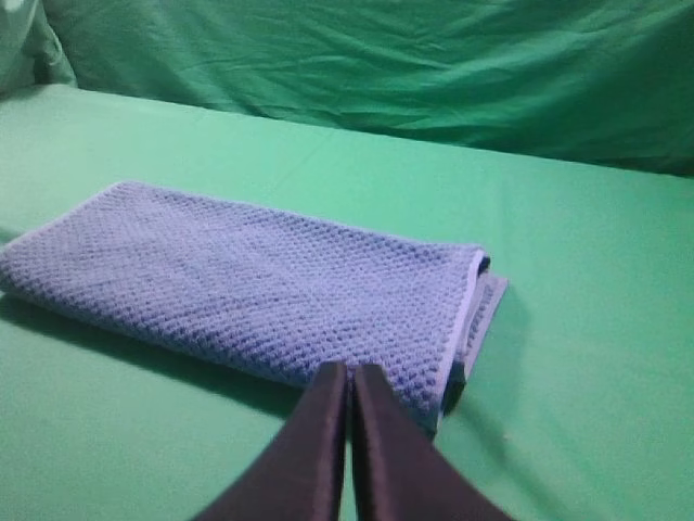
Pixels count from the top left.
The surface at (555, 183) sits 635 mm from the camera.
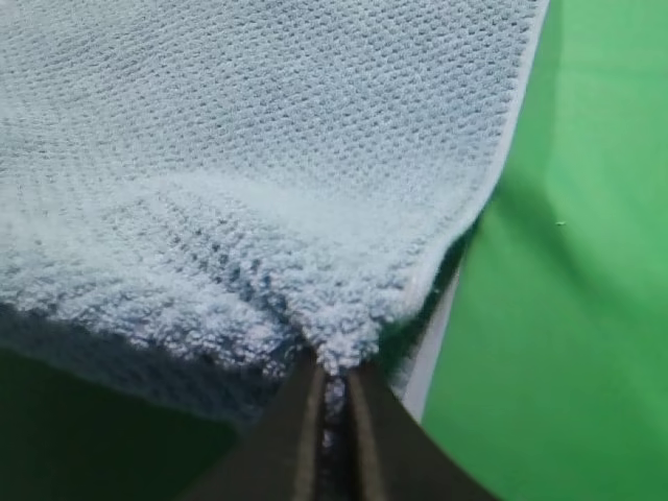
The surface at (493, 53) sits 284 mm from the camera.
